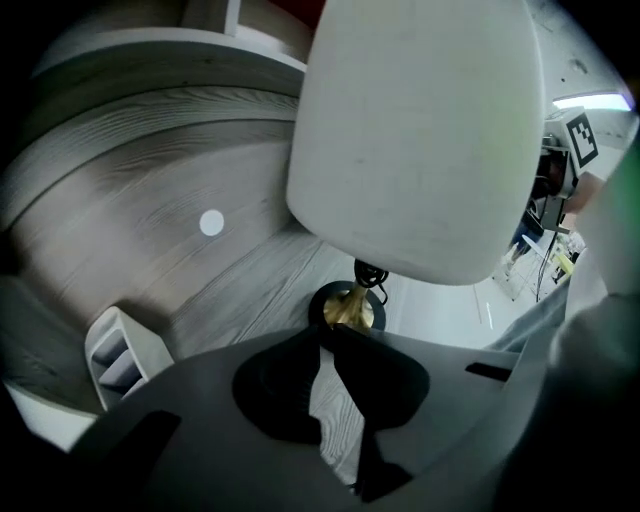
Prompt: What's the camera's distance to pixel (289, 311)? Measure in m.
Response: 0.263

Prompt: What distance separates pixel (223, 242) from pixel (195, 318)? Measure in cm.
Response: 16.4

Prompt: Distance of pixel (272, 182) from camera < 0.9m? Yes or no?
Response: yes

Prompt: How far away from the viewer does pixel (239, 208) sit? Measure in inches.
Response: 11.6

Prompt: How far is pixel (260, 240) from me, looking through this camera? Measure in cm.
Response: 39.2

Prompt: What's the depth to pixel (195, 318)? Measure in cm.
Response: 22.5

